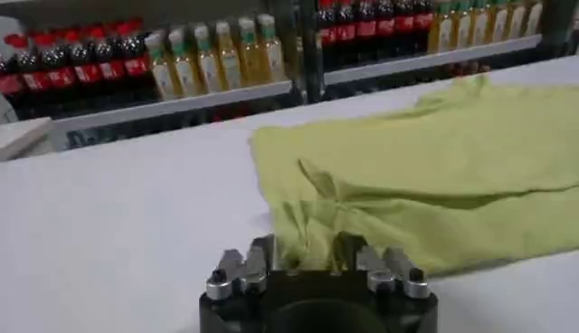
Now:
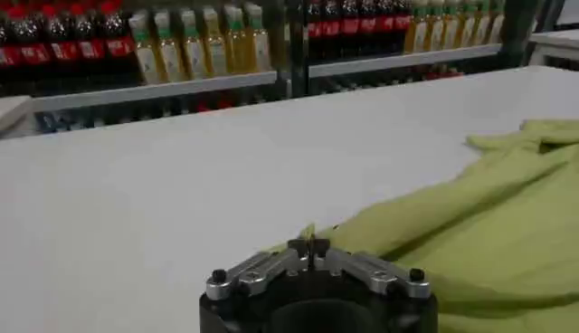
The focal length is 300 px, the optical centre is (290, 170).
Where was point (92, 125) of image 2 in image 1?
[115, 139]
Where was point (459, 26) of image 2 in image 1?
[489, 20]
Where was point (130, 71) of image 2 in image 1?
[148, 89]
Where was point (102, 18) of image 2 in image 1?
[120, 40]
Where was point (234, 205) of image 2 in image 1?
[210, 229]
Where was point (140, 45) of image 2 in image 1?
[156, 63]
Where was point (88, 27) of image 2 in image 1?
[107, 49]
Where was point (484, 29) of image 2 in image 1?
[519, 21]
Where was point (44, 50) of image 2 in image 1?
[69, 73]
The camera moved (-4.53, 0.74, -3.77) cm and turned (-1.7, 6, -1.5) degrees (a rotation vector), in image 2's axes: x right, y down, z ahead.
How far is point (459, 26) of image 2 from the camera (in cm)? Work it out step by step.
Same point in image 1: (489, 20)
Lens distortion: small
With the camera's turn undone = (489, 20) rotated by (1.7, -6, 1.5) degrees = (453, 23)
Shift in x = 453 − 459 = -6 px, too small to triangulate
Depth ≈ 118.0 cm
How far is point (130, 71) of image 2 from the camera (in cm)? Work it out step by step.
Same point in image 1: (148, 89)
Lens distortion: small
With the camera's turn undone = (148, 89) rotated by (1.7, -6, 1.5) degrees = (108, 70)
Shift in x = 108 − 130 = -22 px
Pixels from centre = 108 − 290 = -182 px
Depth = (focal length × move right − pixels from centre × move ahead) / shift = (300 × (-4.53) − (-182) × (-3.77)) / (-22) = (-1359 − 686.14) / (-22) = -2045.14 / (-22) = 93.0 cm
